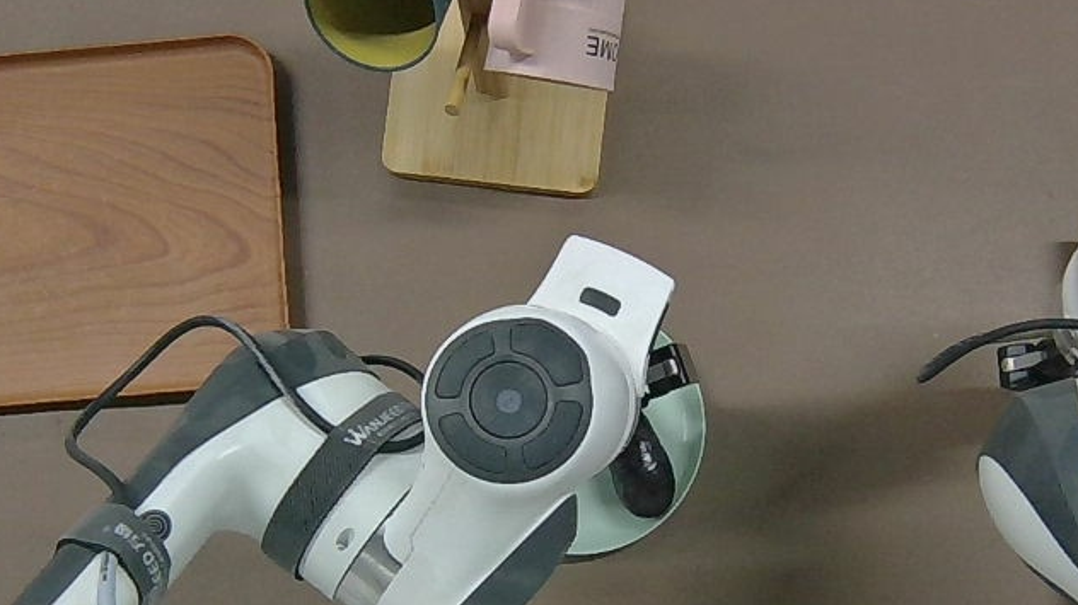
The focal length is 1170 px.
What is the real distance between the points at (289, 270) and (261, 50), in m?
0.172
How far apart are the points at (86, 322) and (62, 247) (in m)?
0.059
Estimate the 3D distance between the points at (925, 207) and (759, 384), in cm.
18.5
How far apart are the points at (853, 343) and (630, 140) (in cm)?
22.6
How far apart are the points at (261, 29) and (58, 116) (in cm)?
16.4
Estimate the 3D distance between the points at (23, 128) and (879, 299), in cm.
65.0
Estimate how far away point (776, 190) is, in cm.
87.6
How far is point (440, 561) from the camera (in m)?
0.510
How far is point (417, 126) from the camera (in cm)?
86.7
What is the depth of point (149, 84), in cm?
87.3
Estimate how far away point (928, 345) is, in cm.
86.0
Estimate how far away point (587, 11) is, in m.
0.686
